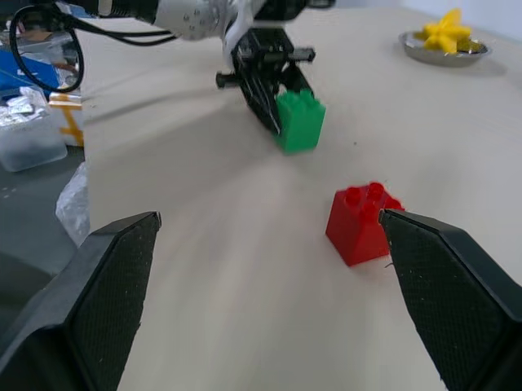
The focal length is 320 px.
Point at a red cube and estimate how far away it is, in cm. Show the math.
Pixel: (354, 230)
Opposite edges: (353, 186), (376, 256)
Apparent size = √((376 - 353)² + (256 - 186)²) = 74 px
Actual size ≈ 4.6 cm
Depth = focal length × actual size / apparent size = 320 × 4.6 / 74 = 19.9 cm
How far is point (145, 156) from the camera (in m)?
0.285
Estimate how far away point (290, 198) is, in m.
0.247
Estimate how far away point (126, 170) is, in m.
0.269
